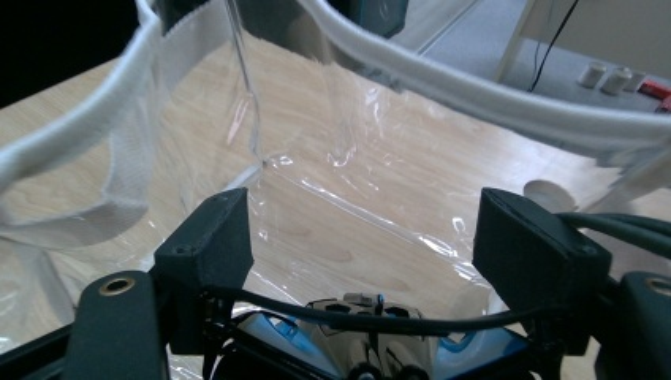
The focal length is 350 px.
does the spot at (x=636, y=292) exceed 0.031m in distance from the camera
Yep
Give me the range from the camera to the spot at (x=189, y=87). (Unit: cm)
Estimated at 43.0cm.
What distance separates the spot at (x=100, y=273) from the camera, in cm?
It's roughly 26.3cm from the lens.
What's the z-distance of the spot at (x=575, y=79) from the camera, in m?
1.760m, roughly.
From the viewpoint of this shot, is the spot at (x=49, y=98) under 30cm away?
Nope
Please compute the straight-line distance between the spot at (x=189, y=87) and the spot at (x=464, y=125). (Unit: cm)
~34.1cm
